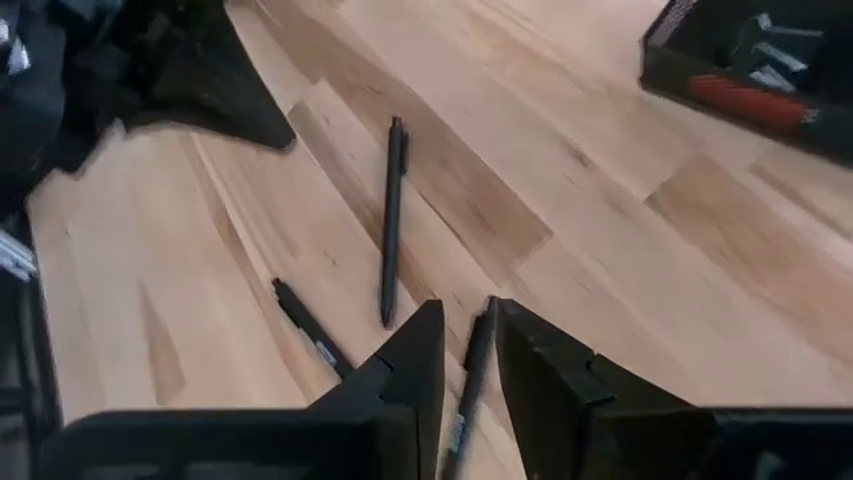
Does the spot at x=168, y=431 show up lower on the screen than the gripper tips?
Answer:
Yes
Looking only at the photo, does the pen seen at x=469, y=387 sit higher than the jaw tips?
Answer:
No
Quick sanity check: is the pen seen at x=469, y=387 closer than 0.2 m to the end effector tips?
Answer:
Yes
